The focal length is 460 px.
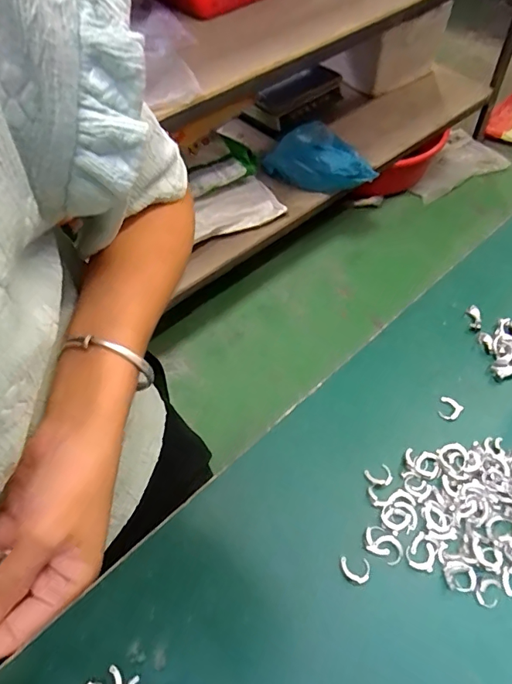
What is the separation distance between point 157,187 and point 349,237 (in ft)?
3.673

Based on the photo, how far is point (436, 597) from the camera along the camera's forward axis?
0.737ft

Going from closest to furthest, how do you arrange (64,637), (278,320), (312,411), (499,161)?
1. (64,637)
2. (312,411)
3. (278,320)
4. (499,161)

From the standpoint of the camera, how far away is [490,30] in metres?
1.883

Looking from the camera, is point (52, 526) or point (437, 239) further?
point (437, 239)

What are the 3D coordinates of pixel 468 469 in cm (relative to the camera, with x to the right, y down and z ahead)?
(11.7, 7.0, 25.4)

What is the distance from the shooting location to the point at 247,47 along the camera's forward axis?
1.238 meters

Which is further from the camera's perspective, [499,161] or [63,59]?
[499,161]

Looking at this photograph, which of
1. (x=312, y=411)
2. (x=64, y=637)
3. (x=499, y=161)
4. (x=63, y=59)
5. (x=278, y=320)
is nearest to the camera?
(x=63, y=59)

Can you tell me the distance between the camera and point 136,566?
237 mm

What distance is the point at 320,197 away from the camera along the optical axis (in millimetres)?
1159

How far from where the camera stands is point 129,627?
0.222 metres

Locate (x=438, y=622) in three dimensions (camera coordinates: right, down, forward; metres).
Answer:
(0.086, 0.132, 0.219)

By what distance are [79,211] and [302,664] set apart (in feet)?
0.824

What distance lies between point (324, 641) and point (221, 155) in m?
1.090

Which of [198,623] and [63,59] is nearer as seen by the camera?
[63,59]

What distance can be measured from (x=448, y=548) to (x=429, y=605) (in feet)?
0.093

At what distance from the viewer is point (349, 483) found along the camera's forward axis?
257 millimetres

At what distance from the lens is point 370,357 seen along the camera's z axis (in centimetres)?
30.3

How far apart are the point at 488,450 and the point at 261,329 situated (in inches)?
38.26

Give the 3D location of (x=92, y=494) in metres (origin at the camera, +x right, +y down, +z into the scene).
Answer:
(-0.084, 0.078, 0.237)

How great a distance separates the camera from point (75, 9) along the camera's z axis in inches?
7.22
